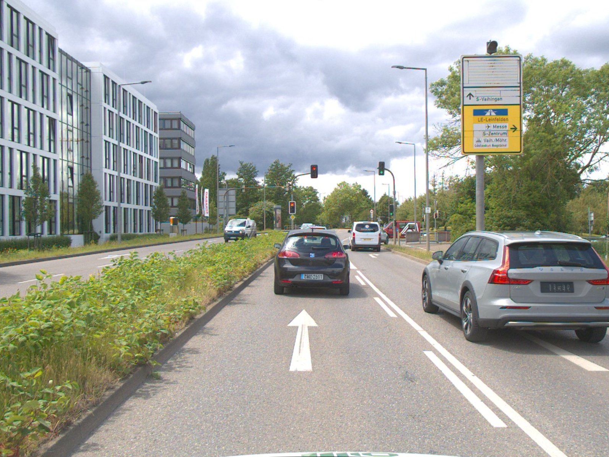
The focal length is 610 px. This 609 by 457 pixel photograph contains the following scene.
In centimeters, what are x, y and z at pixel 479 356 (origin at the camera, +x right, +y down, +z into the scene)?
(208, 145, 727)

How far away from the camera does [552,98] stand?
133ft

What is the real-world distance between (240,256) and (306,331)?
917 centimetres

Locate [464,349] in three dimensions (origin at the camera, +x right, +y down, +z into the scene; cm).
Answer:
(207, 148, 790)

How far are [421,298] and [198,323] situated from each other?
631cm

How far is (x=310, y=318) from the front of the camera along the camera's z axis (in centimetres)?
1031

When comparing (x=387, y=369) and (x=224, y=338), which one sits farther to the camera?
(x=224, y=338)

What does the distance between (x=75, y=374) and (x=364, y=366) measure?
10.1 feet

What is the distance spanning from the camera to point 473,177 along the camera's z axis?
150ft

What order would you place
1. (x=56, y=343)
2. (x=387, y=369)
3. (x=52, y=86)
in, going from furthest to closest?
1. (x=52, y=86)
2. (x=387, y=369)
3. (x=56, y=343)

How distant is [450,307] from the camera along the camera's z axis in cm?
977

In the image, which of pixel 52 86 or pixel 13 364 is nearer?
pixel 13 364

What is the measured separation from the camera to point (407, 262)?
27323 mm

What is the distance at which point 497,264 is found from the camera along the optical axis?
308 inches

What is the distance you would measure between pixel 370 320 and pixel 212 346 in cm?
331

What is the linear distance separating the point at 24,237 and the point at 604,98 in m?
43.4

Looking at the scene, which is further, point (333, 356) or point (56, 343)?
point (333, 356)

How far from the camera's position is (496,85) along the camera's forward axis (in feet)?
73.9

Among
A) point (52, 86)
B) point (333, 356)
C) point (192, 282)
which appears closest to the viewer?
point (333, 356)

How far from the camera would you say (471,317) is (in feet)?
27.7

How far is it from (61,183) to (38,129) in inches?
237

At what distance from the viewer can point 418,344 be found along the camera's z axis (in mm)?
8120

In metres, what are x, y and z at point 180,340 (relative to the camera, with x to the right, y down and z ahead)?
(-1.55, 1.34, 7.75)
